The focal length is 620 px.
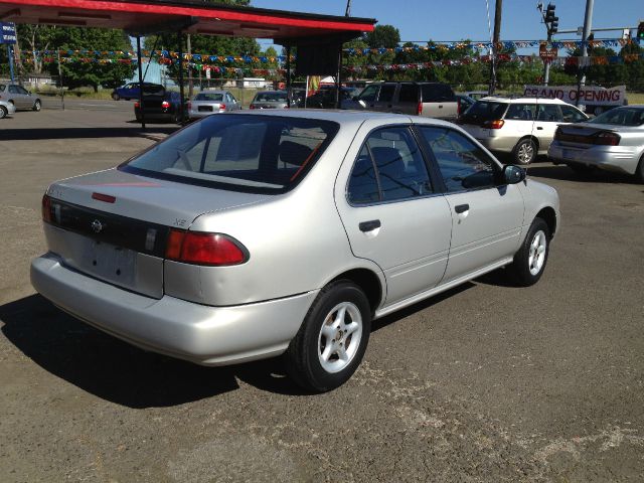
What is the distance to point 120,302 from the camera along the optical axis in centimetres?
321

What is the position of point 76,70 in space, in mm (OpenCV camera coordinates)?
(-23271, -16199, 59156)

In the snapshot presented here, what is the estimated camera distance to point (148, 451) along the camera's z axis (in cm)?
305

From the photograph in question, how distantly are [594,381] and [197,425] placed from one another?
2.47 m

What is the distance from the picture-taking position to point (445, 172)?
4500mm

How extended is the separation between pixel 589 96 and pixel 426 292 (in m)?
23.3

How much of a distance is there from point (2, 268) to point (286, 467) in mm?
4063

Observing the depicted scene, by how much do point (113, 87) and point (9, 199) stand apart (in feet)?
199

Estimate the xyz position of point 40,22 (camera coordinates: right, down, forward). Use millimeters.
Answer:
(-8636, -6720, 19125)

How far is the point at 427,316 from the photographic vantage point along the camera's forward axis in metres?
4.96

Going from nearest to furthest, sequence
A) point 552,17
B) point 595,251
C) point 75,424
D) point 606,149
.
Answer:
1. point 75,424
2. point 595,251
3. point 606,149
4. point 552,17

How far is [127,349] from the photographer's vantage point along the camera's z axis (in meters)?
4.18

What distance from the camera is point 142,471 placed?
9.50 feet

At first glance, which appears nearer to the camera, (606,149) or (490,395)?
(490,395)

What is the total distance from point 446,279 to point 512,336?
67 centimetres

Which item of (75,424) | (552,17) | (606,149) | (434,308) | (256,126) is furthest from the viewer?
(552,17)

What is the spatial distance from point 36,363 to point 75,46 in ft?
198

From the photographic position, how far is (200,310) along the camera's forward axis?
3.01 meters

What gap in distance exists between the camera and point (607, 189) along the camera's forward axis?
1191 cm

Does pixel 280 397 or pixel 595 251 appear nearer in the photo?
pixel 280 397

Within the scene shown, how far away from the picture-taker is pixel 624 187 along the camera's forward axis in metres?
12.2

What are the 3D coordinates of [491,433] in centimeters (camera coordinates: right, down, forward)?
(90, 101, 329)
